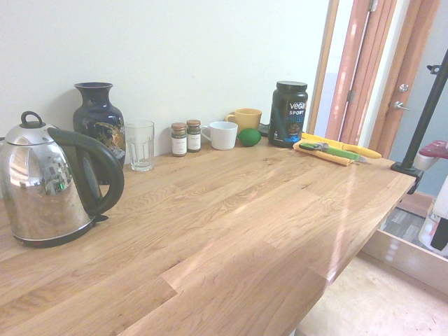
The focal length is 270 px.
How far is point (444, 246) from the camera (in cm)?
46.7
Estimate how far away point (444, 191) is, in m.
0.38
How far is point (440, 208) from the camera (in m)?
0.38
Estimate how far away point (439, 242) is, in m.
0.47
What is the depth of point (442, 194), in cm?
37.8
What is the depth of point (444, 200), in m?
0.38
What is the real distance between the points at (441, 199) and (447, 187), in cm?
2.0
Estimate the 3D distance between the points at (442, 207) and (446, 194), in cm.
1.9
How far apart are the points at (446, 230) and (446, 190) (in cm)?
12.8
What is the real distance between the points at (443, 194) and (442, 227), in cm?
12.0
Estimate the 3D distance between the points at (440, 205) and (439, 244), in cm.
14.0
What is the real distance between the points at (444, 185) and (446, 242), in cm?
15.3
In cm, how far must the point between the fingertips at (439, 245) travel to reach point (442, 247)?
1.2
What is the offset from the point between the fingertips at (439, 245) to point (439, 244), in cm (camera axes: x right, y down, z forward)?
-0.6, -0.4, -1.0
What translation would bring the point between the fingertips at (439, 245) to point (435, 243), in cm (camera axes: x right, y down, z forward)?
-1.1, -0.5, -0.4
